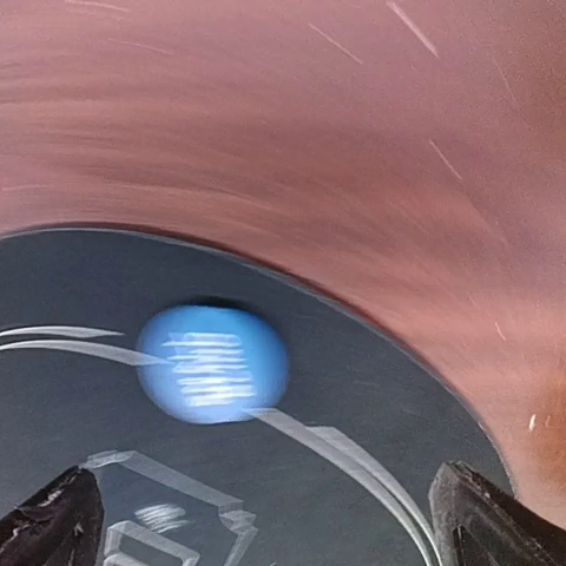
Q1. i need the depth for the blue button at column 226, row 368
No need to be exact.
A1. Maybe 15 centimeters.

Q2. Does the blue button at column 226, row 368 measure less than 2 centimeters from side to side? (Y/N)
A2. N

